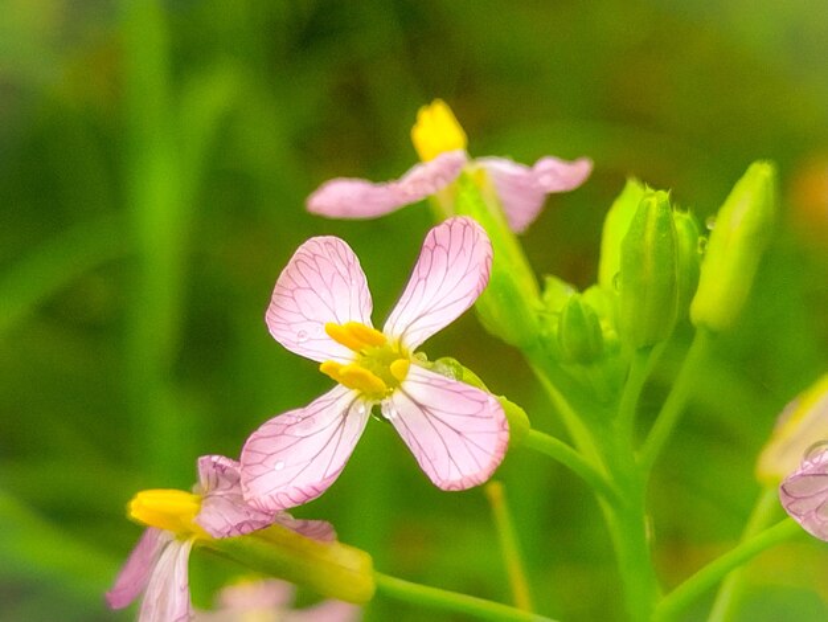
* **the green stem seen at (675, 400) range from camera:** 4.6 inches
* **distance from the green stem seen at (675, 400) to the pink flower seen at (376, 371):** 0.8 inches
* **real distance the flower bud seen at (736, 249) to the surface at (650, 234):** 0.3 inches
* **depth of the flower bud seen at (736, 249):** 4.6 inches
